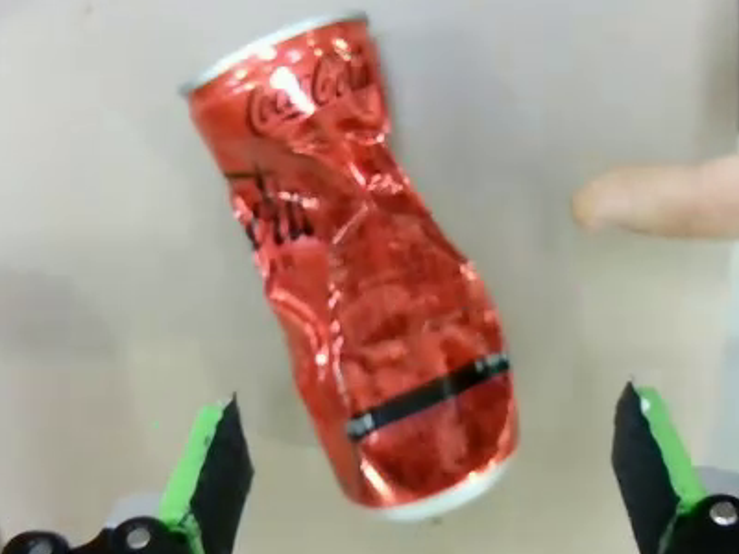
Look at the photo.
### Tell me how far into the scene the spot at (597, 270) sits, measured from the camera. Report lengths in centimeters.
19.6 centimeters

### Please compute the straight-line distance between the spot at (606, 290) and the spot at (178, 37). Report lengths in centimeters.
14.9 centimeters

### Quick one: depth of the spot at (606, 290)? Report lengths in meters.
0.197 meters

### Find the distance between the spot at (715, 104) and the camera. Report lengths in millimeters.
186 millimeters

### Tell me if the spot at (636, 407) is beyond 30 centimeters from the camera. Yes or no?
no

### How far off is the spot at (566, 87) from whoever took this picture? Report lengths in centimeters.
18.6 centimeters

